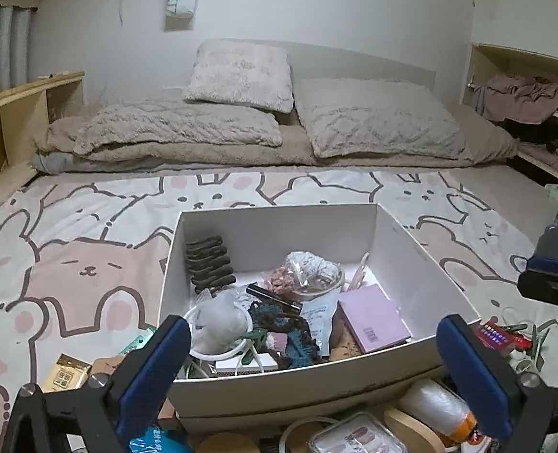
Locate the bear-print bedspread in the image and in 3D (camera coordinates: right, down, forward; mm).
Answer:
(74, 269), at (-374, 74, 438)

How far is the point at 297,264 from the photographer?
43.0 centimetres

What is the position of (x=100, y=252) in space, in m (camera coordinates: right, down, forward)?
(-0.345, 0.048, 0.490)

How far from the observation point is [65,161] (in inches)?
29.03

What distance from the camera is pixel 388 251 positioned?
0.431m

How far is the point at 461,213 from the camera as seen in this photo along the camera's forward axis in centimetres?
69.4

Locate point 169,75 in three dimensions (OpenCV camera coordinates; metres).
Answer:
(-0.489, -0.650, 1.093)

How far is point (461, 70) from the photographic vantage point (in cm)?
127.5

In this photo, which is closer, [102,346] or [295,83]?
[102,346]

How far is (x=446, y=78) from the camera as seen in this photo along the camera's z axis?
51.07 inches

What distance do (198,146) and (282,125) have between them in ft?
1.148

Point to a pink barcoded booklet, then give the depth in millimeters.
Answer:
(374,319), 341 millimeters

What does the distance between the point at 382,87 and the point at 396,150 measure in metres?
0.334

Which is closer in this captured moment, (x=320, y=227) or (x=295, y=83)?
(x=320, y=227)

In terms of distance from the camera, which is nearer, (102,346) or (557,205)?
(102,346)

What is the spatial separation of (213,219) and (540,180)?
1474mm

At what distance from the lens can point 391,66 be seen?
4.034 feet

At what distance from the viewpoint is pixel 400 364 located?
9.28 inches

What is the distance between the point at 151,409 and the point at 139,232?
54.5 cm

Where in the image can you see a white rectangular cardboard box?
[425,284]
